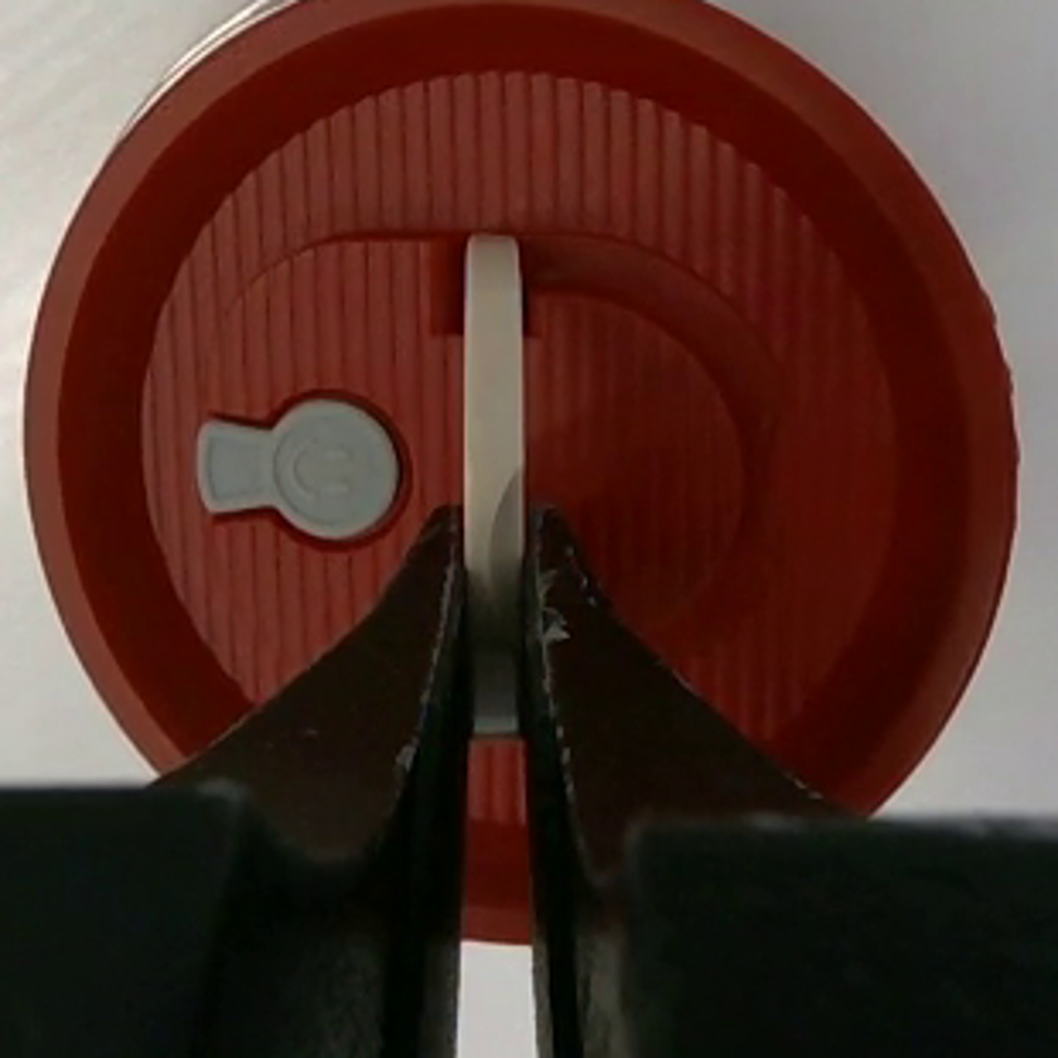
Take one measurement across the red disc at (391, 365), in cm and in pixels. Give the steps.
True size ≈ 10.9 cm
Edges: (34, 345), (1009, 402)
Size in the image = √((1009 - 34)² + (402 - 345)²) = 977 px
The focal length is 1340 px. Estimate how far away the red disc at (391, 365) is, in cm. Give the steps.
Depth = focal length × true size / size in the image = 1340 × 10.9 / 977 = 14.9 cm
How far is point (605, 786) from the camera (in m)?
0.07
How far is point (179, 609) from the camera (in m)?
0.16
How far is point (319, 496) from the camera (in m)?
0.15
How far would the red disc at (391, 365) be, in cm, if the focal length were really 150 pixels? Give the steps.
Depth = focal length × true size / size in the image = 150 × 10.9 / 977 = 1.7 cm
